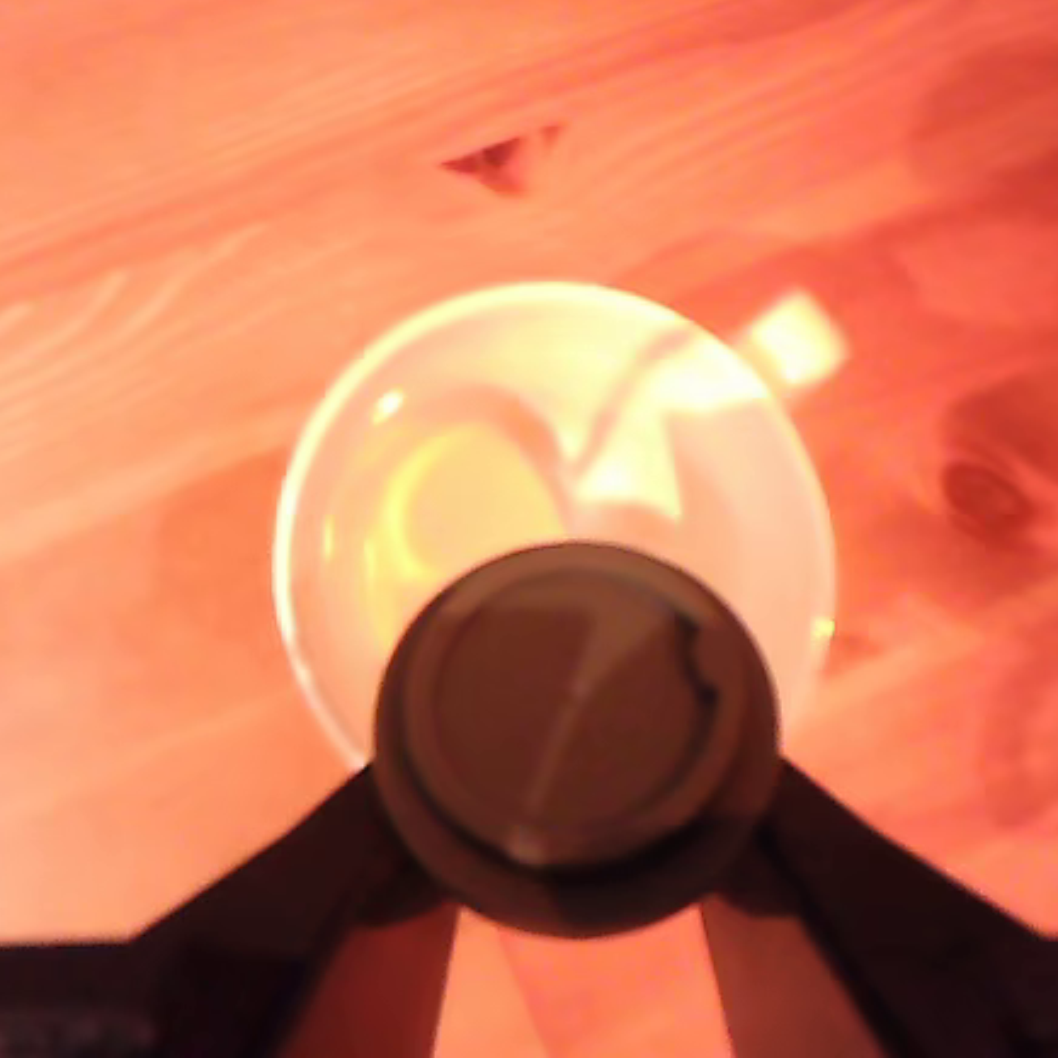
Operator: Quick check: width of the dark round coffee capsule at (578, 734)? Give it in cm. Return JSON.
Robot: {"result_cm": 3.5}
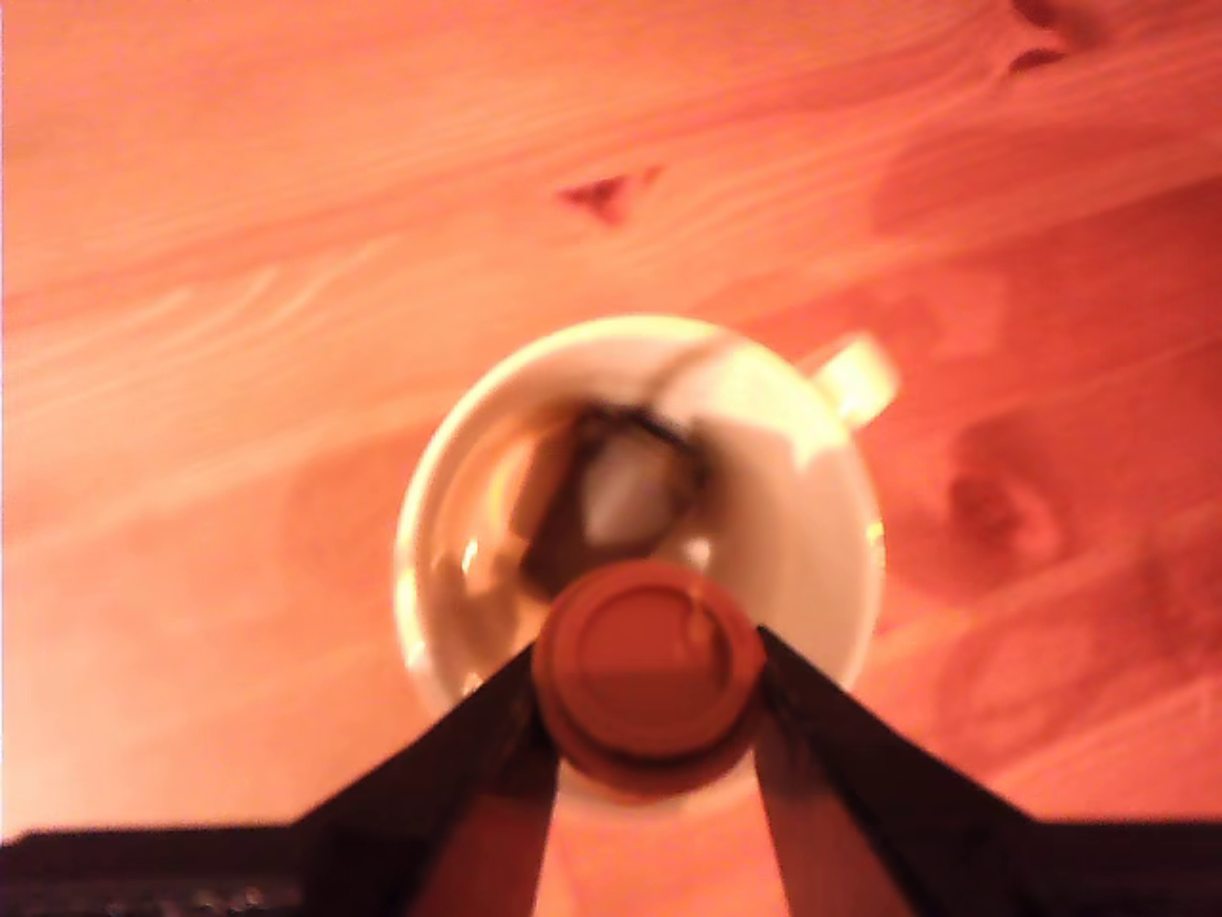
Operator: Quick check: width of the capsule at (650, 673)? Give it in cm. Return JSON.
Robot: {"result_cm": 2.8}
